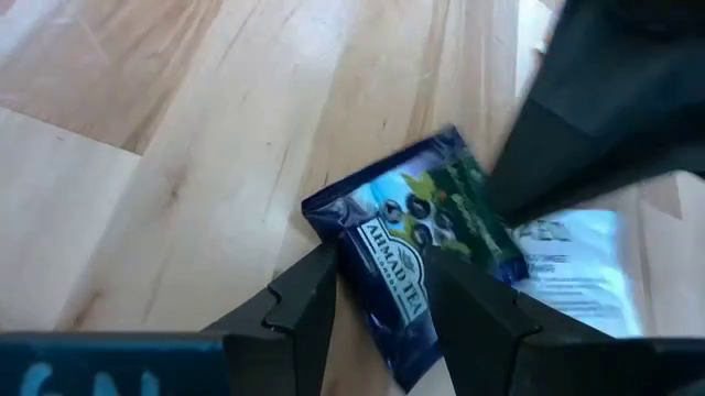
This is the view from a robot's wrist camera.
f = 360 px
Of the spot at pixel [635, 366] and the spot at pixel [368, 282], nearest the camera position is the spot at pixel [635, 366].
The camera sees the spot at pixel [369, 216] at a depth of 0.108 m.
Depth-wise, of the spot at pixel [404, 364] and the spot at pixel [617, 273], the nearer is the spot at pixel [404, 364].
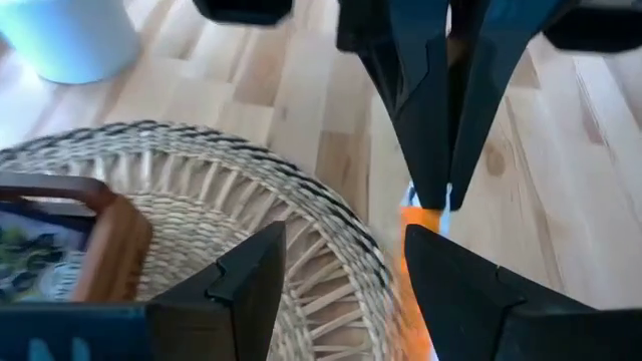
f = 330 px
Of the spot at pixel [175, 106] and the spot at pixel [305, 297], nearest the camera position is the spot at pixel [305, 297].
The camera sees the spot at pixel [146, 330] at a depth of 0.034 m.
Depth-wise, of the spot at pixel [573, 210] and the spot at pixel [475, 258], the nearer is the spot at pixel [475, 258].
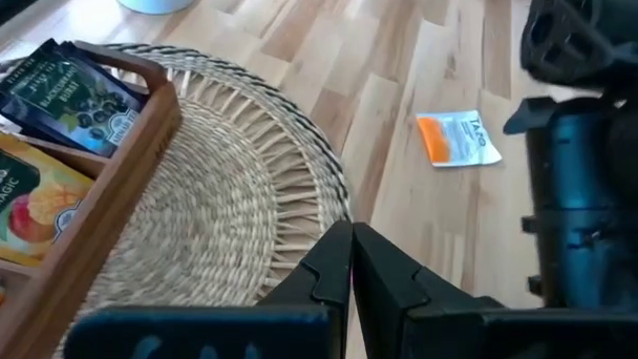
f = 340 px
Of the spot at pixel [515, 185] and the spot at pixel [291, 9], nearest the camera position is the spot at pixel [515, 185].
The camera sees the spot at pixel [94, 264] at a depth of 0.230 m.
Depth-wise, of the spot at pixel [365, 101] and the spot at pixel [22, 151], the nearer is the spot at pixel [22, 151].
